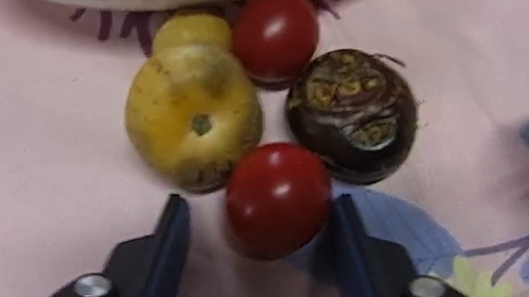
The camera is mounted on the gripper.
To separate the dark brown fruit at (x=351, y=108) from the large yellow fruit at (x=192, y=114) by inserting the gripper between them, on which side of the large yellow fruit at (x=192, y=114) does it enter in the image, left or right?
right
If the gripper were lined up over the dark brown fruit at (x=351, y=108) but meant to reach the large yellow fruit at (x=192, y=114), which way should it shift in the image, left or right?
left
